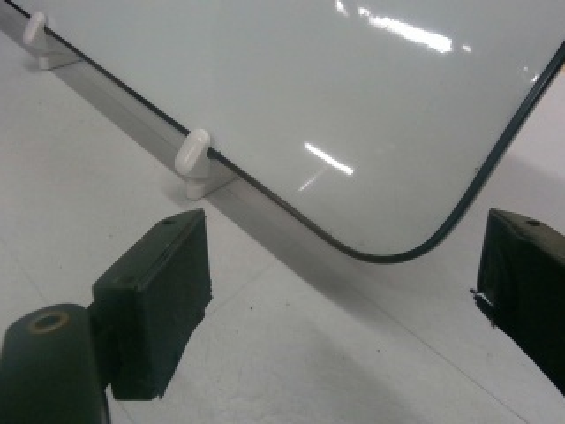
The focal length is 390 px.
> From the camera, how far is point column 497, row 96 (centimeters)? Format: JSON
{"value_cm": 12}
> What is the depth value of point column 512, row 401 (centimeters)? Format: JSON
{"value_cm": 14}
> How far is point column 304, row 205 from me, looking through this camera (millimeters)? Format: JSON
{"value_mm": 156}
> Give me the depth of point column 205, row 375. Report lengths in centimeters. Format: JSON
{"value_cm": 14}
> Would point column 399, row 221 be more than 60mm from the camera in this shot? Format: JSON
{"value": true}
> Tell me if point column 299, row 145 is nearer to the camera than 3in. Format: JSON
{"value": false}
